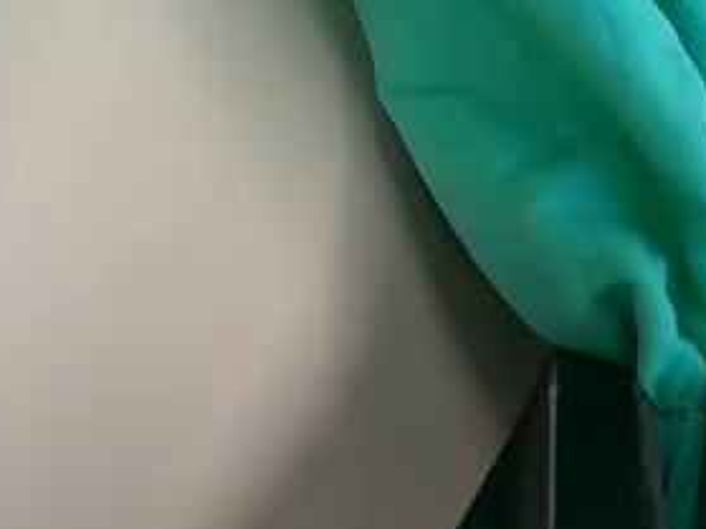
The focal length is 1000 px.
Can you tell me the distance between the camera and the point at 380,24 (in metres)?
0.09

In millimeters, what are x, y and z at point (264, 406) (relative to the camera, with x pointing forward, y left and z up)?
(81, 7, -11)

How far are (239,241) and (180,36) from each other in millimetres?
17

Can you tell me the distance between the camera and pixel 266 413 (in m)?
0.08

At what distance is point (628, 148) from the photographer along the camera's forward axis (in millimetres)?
76

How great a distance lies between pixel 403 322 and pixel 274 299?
0.043 ft

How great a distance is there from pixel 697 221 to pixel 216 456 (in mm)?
41

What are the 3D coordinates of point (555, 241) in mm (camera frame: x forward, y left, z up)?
(77, -16, 2)

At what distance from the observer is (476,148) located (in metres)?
0.08

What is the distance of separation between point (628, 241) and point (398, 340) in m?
0.02

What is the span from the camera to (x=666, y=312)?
0.238 feet

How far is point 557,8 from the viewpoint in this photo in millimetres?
75

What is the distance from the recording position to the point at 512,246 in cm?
8.0

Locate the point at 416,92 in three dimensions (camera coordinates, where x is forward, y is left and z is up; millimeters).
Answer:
(86, -6, 15)

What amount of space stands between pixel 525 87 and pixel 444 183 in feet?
0.04

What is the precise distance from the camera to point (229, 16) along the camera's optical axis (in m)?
0.09

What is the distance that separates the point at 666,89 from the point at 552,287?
0.02 meters

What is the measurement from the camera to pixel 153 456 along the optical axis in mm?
75
